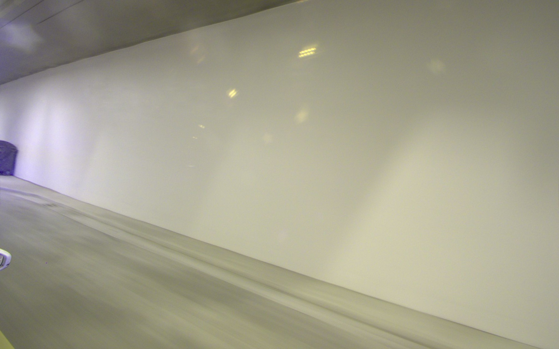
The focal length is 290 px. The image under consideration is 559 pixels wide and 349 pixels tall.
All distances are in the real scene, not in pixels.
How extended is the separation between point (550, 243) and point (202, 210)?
526 cm

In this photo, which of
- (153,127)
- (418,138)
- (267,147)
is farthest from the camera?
(153,127)

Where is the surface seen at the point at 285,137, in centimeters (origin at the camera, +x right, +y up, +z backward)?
(7, 74, -489)

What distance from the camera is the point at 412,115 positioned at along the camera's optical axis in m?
3.85

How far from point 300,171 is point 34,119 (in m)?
12.6

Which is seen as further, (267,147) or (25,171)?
(25,171)

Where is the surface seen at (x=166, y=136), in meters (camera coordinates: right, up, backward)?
(-2.63, 1.02, -6.63)

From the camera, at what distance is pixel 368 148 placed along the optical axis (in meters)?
4.12

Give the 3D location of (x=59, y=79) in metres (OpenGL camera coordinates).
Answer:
(-7.88, 3.51, -10.24)

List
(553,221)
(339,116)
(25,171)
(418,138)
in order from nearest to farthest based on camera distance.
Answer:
(553,221), (418,138), (339,116), (25,171)

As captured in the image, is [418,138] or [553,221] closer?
[553,221]

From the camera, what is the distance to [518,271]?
10.4ft

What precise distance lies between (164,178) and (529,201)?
6428 millimetres

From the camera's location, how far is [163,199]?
6.59 m

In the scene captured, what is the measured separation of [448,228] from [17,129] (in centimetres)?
1678

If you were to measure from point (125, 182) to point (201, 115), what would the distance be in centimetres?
311

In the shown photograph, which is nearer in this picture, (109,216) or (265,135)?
(265,135)

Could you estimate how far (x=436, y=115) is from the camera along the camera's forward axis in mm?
3695

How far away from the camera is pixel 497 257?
3.27 meters

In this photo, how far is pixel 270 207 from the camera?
16.3 ft

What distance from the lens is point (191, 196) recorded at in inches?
239

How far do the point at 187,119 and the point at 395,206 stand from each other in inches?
182

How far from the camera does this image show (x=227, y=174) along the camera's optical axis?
5.56 metres
